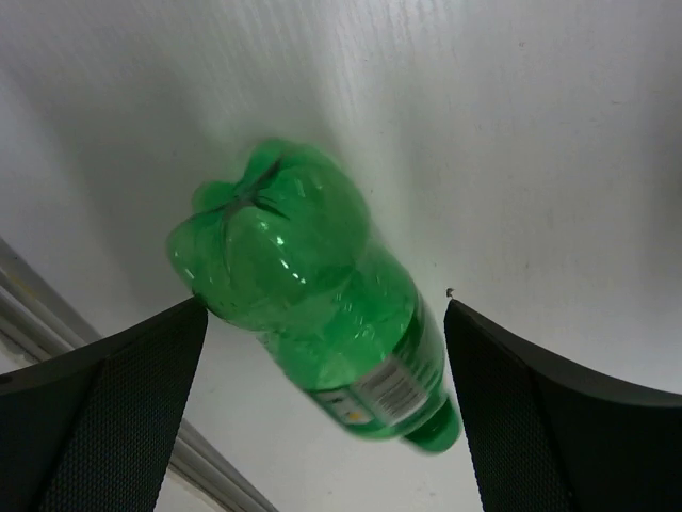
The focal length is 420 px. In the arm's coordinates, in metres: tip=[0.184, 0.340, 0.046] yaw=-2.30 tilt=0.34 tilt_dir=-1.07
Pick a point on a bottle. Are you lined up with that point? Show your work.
Bottle: pixel (320, 320)
Going straight down, the gripper lands at: (323, 308)
Offset right in the image: about -0.003 m
Offset up in the image: about 0.012 m, ignoring height (the point only appears below the landing spot because of the viewpoint)
Image right, in the arm's axes = (cos(yaw), sin(yaw)) = (cos(-2.30), sin(-2.30)) = (-0.666, -0.746)
Image up, in the arm's axes = (-sin(yaw), cos(yaw)) = (0.746, -0.666)
Move = offset right * image right + offset up * image up = -0.003 * (-0.666, -0.746) + 0.012 * (0.746, -0.666) = (0.011, -0.006) m
Target = tip + move = (0.184, 0.340) + (0.011, -0.006) = (0.195, 0.334) m
Length of the move = sqrt(0.011^2 + (-0.006)^2) = 0.013 m
Lined up (within 0.02 m)? 0.013 < 0.02, so yes
